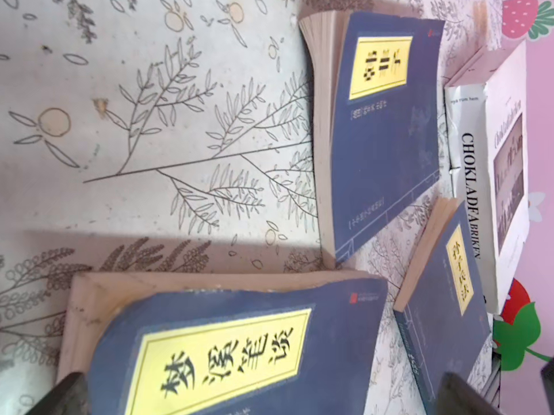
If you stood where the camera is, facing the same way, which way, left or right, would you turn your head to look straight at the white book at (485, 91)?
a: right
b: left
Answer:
a
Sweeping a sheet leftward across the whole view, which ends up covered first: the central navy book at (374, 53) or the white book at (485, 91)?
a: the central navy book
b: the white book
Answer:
b
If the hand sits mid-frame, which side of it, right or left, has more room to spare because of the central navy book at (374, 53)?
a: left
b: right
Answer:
a
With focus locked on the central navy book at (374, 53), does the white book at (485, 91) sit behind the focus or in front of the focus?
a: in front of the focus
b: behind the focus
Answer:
b
